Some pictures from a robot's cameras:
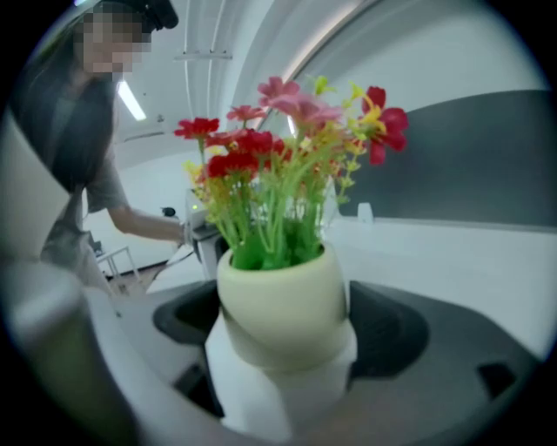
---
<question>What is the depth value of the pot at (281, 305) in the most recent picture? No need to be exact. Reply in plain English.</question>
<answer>Close to 51 mm.</answer>
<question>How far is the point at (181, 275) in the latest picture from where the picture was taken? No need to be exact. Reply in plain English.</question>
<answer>I'd say 338 mm.</answer>
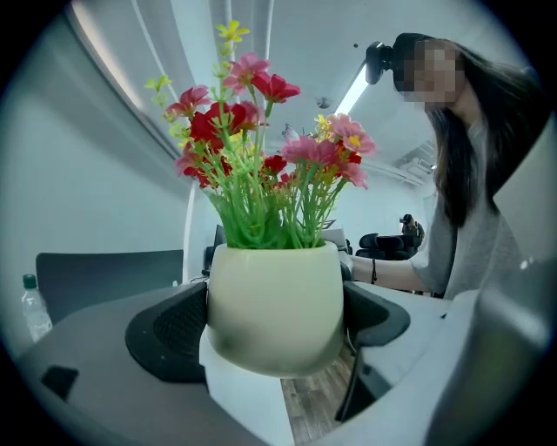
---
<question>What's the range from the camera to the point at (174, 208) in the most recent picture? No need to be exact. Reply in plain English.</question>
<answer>It's about 945 mm away.</answer>
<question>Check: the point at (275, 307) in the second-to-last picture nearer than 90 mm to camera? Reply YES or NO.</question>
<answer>YES</answer>
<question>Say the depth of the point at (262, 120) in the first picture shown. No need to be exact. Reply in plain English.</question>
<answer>About 1173 mm.</answer>
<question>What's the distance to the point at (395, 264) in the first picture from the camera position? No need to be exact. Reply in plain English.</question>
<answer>Looks like 167 mm.</answer>
